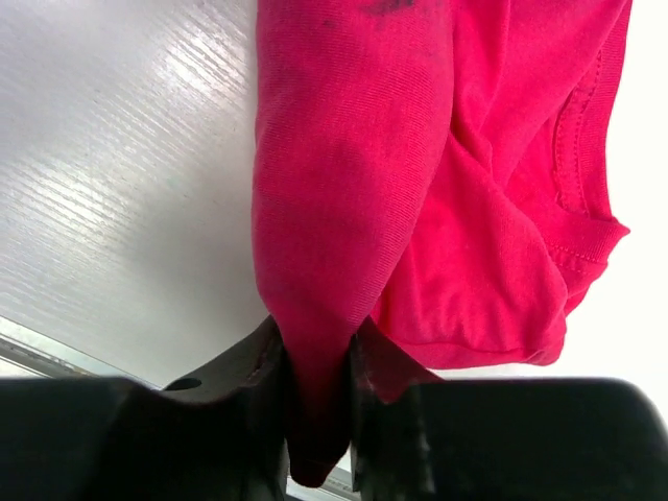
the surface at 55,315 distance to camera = 15.7 cm.
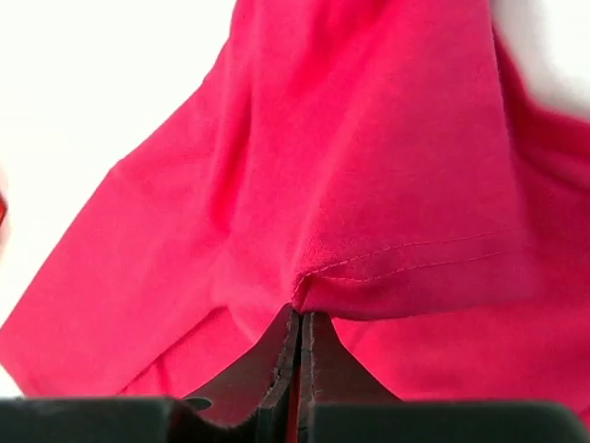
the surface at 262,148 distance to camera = 20.8 cm.
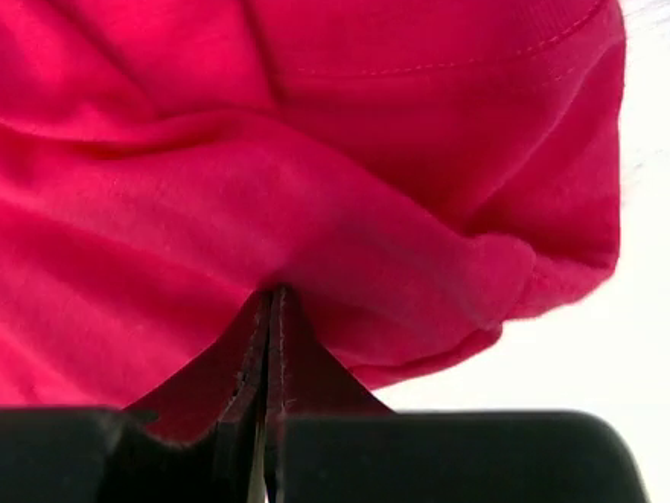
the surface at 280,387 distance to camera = 8.8 cm.
